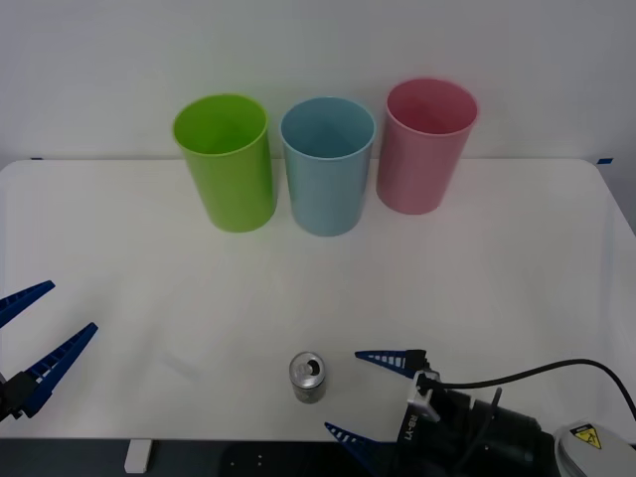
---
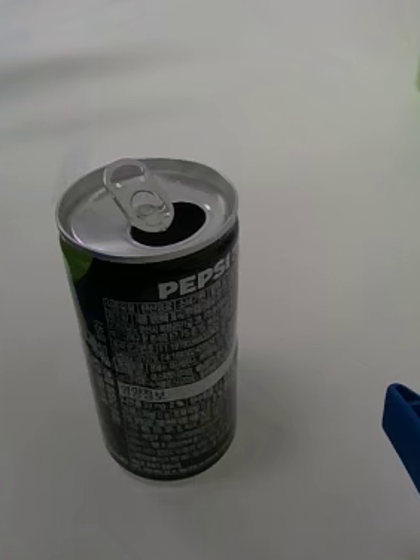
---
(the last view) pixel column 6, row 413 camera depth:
233 millimeters
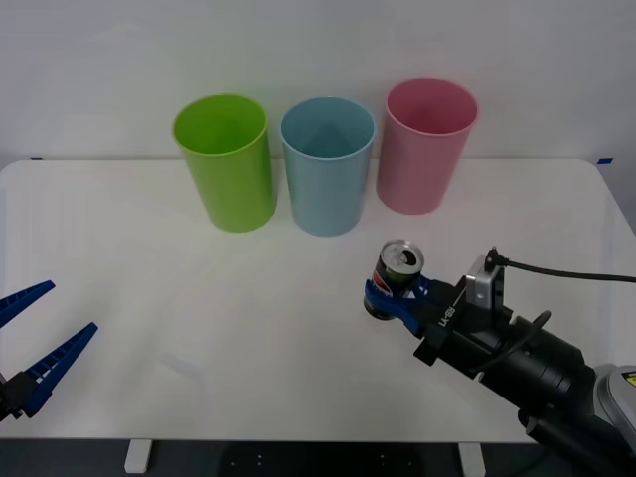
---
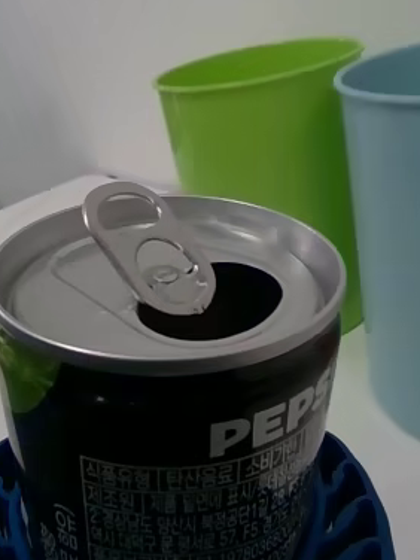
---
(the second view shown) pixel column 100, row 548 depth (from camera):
192 millimeters
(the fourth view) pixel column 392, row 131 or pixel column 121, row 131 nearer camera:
Pixel column 392, row 131
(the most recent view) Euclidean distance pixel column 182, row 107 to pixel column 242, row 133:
49 millimeters
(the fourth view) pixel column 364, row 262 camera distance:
372 millimeters
